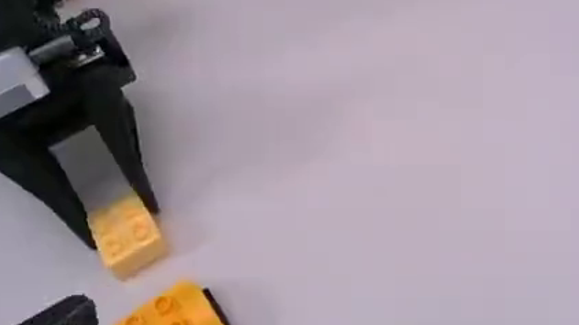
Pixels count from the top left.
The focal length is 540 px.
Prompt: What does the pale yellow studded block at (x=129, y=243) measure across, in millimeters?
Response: The width of the pale yellow studded block at (x=129, y=243) is 33 mm.

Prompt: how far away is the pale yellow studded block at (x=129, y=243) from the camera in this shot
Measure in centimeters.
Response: The estimated depth of the pale yellow studded block at (x=129, y=243) from the camera is 29.3 cm.

